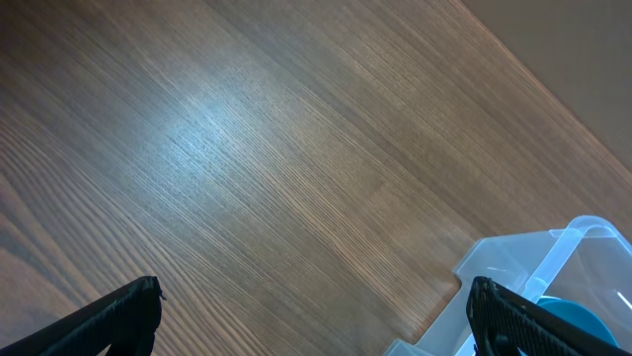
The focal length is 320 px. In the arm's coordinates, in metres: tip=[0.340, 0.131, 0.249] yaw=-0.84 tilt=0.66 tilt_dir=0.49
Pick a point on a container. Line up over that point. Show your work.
Container: at (593, 270)
Where the gripper would land: (271, 252)
Error right in the picture: about 0.307 m
Error up in the picture: about -0.012 m
Picture right, in the arm's axes = (cos(yaw), sin(yaw)) = (cos(-0.84), sin(-0.84)) = (0.667, -0.745)
Picture up, in the arm's axes = (-sin(yaw), cos(yaw)) = (0.745, 0.667)
Move = error right * picture right + error up * picture up = 0.307 * (0.667, -0.745) + (-0.012) * (0.745, 0.667) = (0.196, -0.237) m
New position = tip + move = (0.340, 0.131) + (0.196, -0.237) = (0.536, -0.106) m
Distance to move = sqrt(0.196^2 + (-0.237)^2) = 0.308 m
Lined up already (within 0.02 m)? 0.308 >= 0.02, so no
